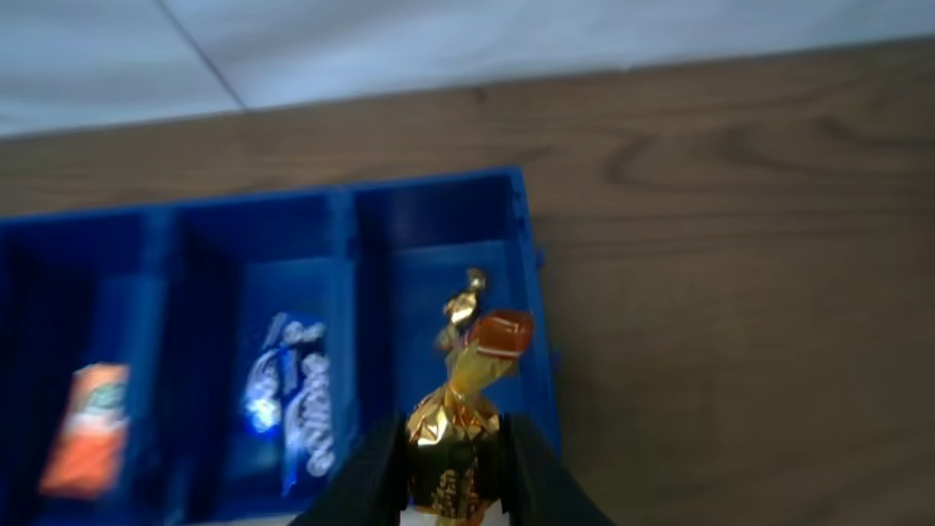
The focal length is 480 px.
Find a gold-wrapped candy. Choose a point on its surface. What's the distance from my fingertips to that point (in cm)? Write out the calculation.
Where the fingertips would meet: pixel (466, 414), depth: about 9.9 cm
Gold-wrapped candy: pixel (453, 424), depth: about 8.5 cm
Forward = object depth - fingertip depth = 8.5 - 9.9 = -1.4 cm
Right of the fingertips: about -0.2 cm
Down from the fingertips: about -0.3 cm
Distance = sqrt(forward^2 + right^2 + down^2) = sqrt((-1.4)^2 + (-0.2)^2 + (-0.3)^2) = 1.4 cm
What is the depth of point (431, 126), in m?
0.37
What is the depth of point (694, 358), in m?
0.30
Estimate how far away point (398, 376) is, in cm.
29.9
